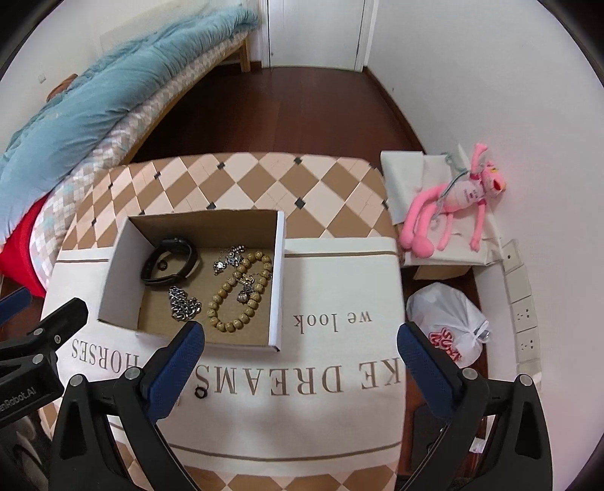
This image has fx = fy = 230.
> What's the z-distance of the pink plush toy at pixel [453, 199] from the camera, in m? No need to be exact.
Approximately 0.58 meters.
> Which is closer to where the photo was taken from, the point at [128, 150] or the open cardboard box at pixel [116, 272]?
The open cardboard box at pixel [116, 272] is nearer the lens.
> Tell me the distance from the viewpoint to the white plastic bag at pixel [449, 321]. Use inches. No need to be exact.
20 inches or so.
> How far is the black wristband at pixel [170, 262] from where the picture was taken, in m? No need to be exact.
About 0.26 meters.
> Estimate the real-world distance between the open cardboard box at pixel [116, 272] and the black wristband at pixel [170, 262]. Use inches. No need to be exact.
Approximately 3 inches.
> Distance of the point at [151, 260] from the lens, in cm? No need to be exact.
About 24 centimeters from the camera.
